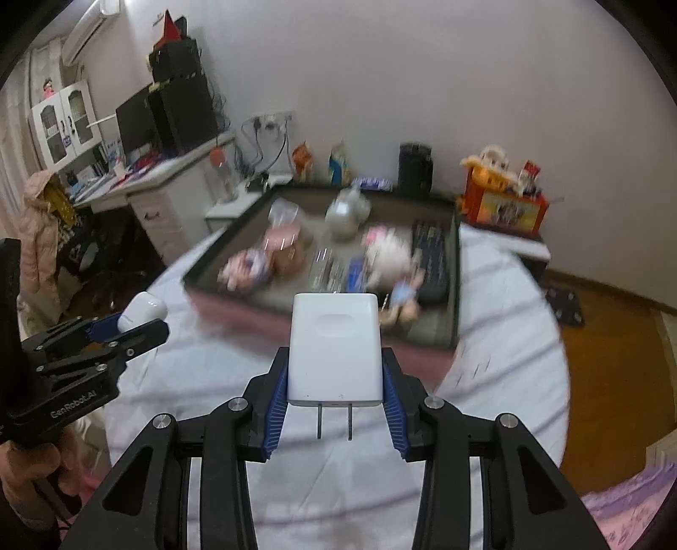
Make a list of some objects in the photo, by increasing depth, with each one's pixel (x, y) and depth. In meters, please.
small doll: [403, 308], 0.229 m
white plush toy: [389, 260], 0.244 m
small doll: [246, 270], 0.298 m
black remote control: [429, 240], 0.321 m
orange toy box: [482, 205], 0.830 m

